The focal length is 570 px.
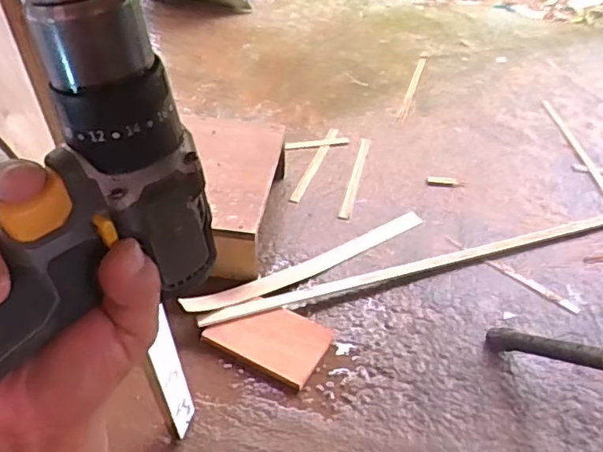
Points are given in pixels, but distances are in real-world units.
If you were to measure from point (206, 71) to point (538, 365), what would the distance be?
3.954ft

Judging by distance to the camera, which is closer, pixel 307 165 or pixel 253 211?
pixel 253 211

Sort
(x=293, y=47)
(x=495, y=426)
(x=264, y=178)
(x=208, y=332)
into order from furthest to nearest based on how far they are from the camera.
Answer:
(x=293, y=47) > (x=264, y=178) > (x=208, y=332) > (x=495, y=426)

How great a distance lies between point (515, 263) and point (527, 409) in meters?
0.320

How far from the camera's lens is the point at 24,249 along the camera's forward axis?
0.232 meters

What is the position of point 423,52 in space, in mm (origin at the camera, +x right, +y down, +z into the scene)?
(393, -557, 1830)

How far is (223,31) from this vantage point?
1909 mm

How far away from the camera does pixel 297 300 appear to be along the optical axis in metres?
1.070

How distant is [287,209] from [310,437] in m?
0.530

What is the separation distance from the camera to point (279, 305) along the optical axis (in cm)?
105.1

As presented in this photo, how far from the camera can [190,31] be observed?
1.894 m

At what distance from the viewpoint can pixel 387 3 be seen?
6.974 feet

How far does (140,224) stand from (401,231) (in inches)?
39.47

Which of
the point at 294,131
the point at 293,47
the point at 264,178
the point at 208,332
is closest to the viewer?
the point at 208,332

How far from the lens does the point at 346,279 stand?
43.85 inches

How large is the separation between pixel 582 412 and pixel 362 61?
1224 millimetres

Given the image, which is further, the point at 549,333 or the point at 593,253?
the point at 593,253

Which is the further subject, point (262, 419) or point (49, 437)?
point (262, 419)

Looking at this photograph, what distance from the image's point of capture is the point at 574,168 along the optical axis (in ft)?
4.462

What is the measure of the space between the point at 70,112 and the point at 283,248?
0.949 meters

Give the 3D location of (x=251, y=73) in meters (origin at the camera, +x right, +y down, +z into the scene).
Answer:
(-0.148, -0.450, 1.683)

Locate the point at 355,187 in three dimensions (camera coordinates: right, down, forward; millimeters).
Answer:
(125, -89, 1323)

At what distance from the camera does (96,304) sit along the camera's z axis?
0.854 feet
